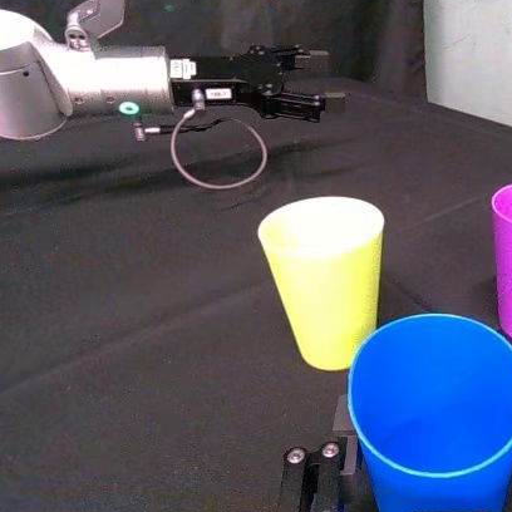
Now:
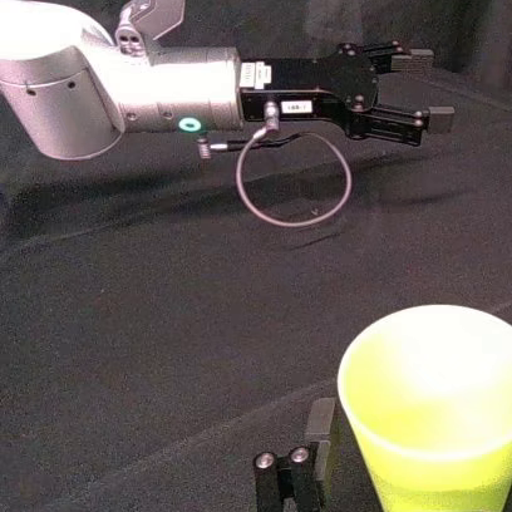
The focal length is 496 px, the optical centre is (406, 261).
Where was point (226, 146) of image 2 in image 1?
[159, 129]
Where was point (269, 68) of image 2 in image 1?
[193, 63]
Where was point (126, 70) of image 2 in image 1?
[73, 63]
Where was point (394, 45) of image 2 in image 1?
[296, 48]
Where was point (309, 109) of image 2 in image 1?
[229, 96]
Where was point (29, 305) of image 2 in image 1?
out of view
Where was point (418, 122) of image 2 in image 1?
[316, 103]
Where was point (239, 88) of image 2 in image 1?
[169, 78]
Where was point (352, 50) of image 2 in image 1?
[261, 51]
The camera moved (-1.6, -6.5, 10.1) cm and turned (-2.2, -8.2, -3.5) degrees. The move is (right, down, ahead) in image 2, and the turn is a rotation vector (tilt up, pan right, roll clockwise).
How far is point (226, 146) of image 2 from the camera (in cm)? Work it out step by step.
In image 1: (159, 129)
Lens distortion: small
Without the rotation = (159, 129) rotated by (2.2, 8.2, 3.5) degrees = (248, 104)
Parallax in y = 104 - 146 = -42 px
Pixels from centre = 104 - 261 = -157 px
Depth = (focal length * move down - pixels from centre * move ahead) / parallax = (496 * (-6.5) - (-157) * 10.1) / (-42) = (-3224 - (-1585.7)) / (-42) = -1638.3 / (-42) = 39.0 cm
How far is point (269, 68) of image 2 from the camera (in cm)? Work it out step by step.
In image 1: (193, 63)
Lens distortion: small
Without the rotation = (193, 63) rotated by (2.2, 8.2, 3.5) degrees = (282, 40)
Parallax in y = 40 - 68 = -28 px
Pixels from centre = 40 - 261 = -221 px
Depth = (focal length * move down - pixels from centre * move ahead) / parallax = (496 * (-6.5) - (-221) * 10.1) / (-28) = (-3224 - (-2232.1)) / (-28) = -991.9 / (-28) = 35.4 cm
